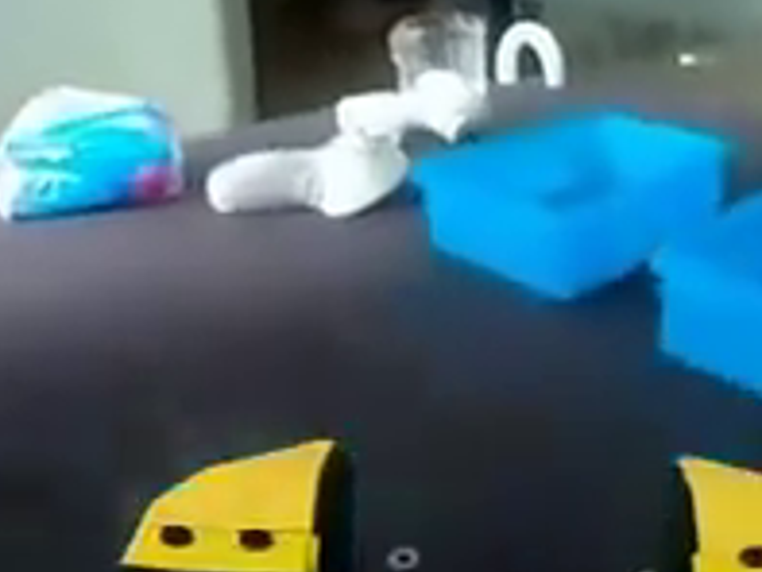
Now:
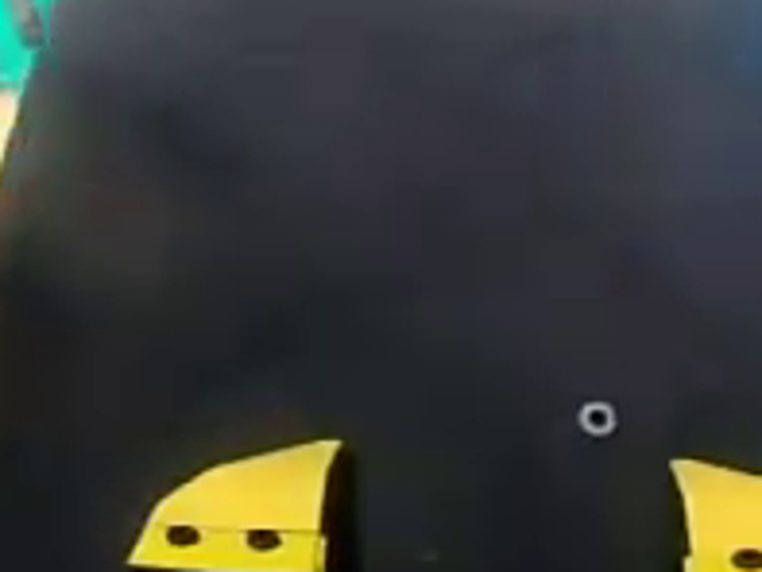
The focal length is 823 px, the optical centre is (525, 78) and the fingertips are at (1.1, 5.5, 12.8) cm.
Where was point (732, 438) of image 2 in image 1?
[529, 570]
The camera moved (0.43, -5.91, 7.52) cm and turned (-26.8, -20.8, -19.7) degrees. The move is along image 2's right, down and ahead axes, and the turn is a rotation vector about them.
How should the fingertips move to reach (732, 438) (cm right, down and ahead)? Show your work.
Match in image 1: (529, 570)
Lens distortion: significant, but it mostly cancels in the depth
Corrected for the turn = (529, 570) rotated by (26.8, 20.8, 19.7) degrees = (727, 174)
Disparity in y = 174 − 438 = -264 px
Pixels from centre = 174 − 78 = 96 px
Depth = (focal length × move down − pixels from centre × move ahead) / disparity = (823 × (-5.91) − 96 × 7.52) / (-264) = (-4863.93 − 721.92) / (-264) = -5585.85 / (-264) = 21.2 cm
Right of the camera ≈ 5.8 cm
Down from the camera ≈ 10.2 cm
From the fingertips = (right, down, depth) − fingertips = (5.8, 10.2, 21.2) − (1.1, 5.5, 12.8) = (4.7, 4.7, 8.4) cm
Between the fingers? no
